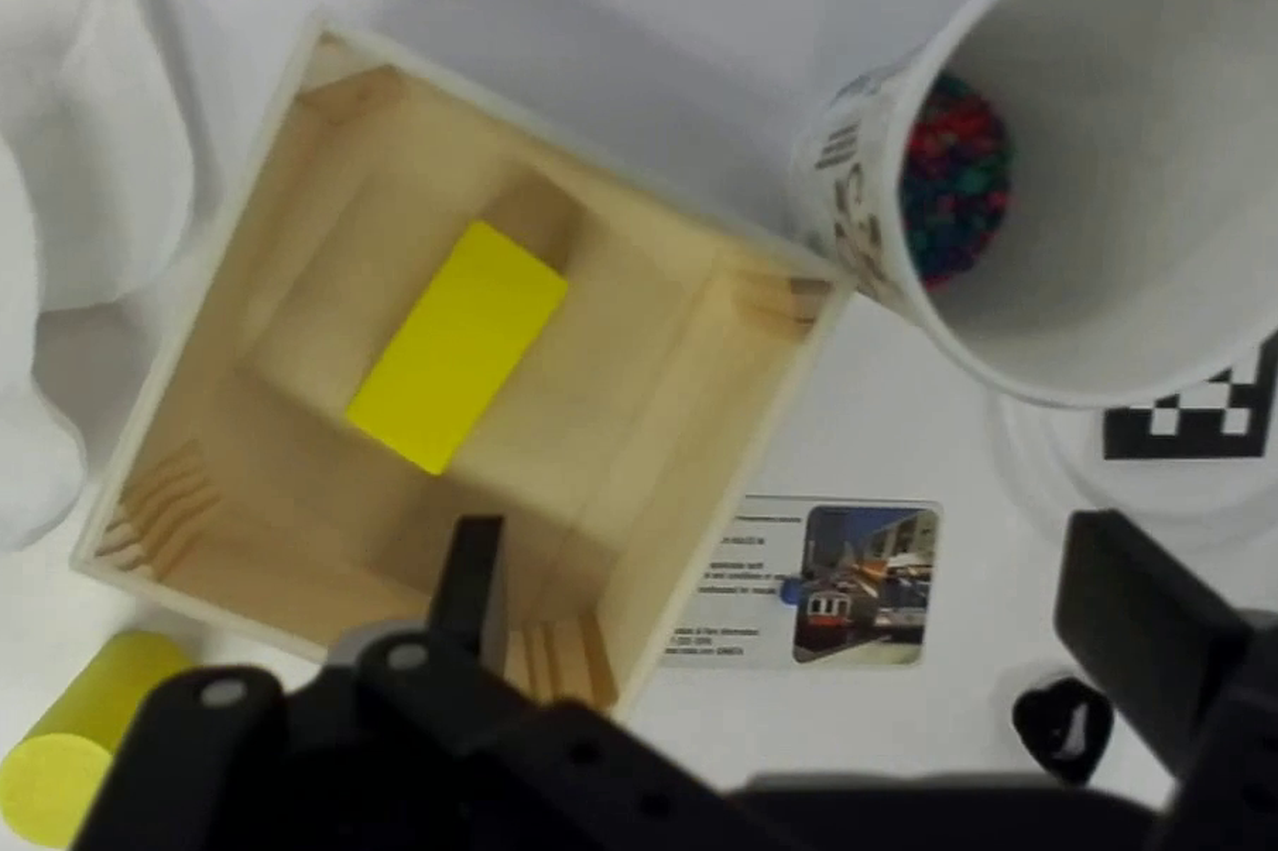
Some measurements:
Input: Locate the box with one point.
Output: (722, 462)
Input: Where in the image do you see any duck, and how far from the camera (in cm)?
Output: I don't see any duck in this image.
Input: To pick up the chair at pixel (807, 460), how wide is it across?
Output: I can't find the chair in this picture.
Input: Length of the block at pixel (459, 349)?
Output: Around 6.1 centimeters
